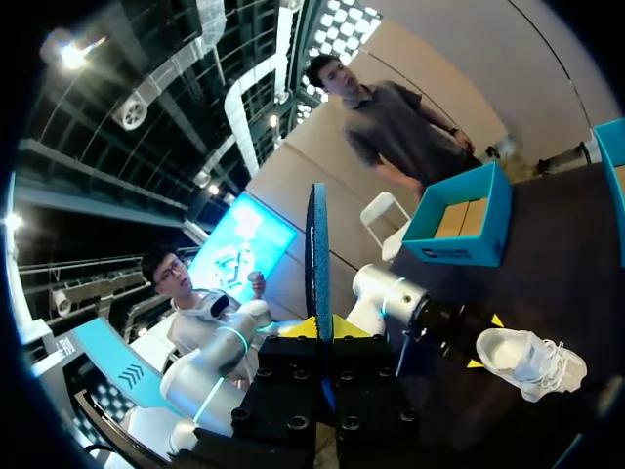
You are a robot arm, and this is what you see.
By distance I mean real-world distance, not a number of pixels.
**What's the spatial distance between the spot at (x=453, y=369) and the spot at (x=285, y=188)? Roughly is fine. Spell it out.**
One hundred ninety-eight centimetres.

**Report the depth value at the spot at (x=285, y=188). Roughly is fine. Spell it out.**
Two hundred centimetres.

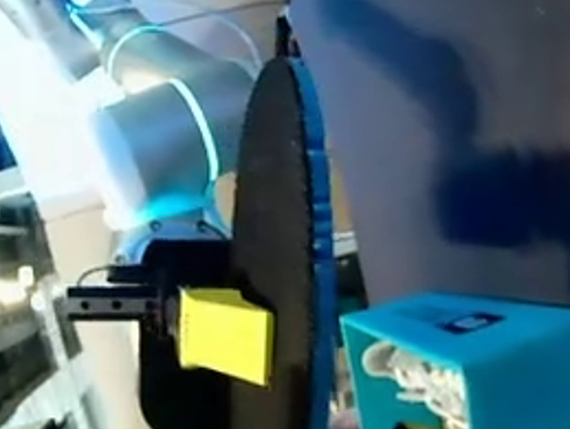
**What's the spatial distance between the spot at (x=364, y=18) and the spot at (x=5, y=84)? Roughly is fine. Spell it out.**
One hundred fifty-six centimetres.

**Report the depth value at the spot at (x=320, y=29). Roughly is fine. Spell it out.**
Eighty-five centimetres.

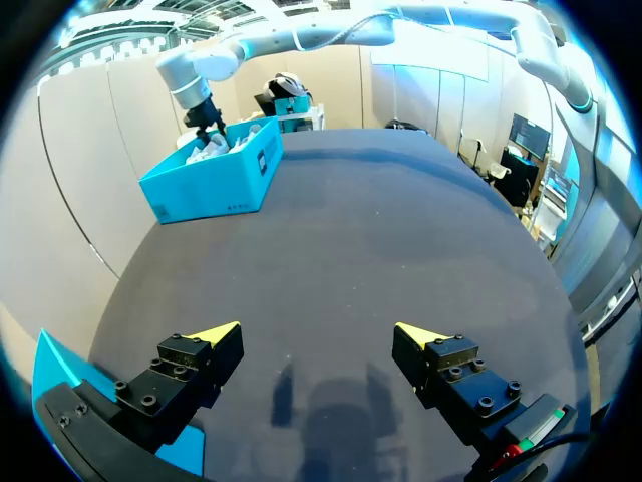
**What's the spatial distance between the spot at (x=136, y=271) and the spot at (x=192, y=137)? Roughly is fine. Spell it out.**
Two hundred eleven centimetres.

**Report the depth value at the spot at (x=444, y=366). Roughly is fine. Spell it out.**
Six centimetres.

